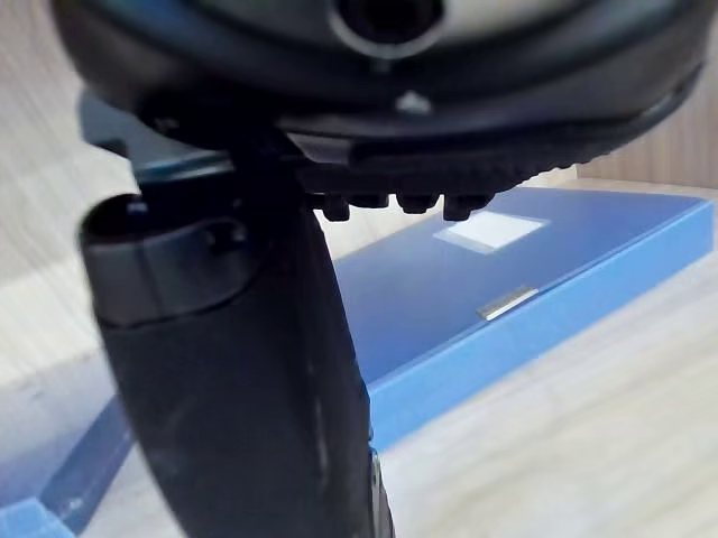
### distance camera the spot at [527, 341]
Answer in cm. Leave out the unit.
19.1

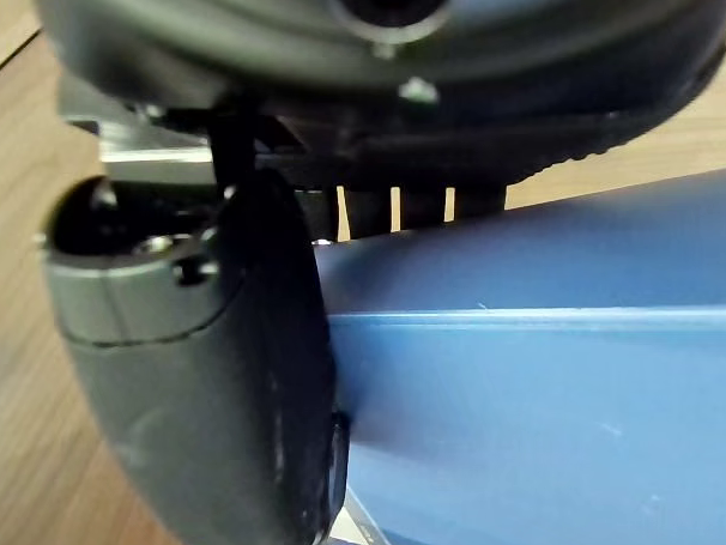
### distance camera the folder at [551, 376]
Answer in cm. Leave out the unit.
5.7

